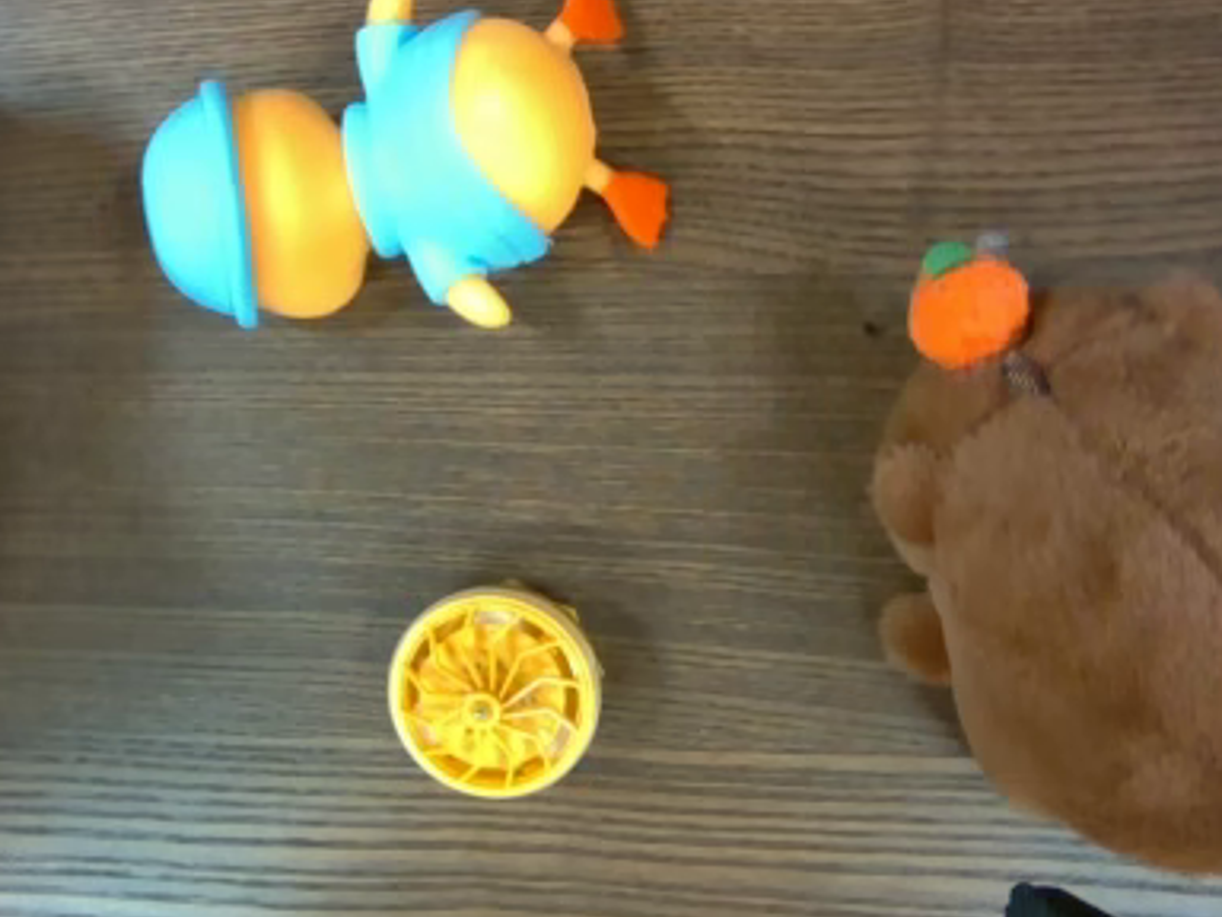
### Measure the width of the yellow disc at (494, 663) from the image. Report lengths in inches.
2.0 inches

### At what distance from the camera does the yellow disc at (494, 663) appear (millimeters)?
247 millimeters

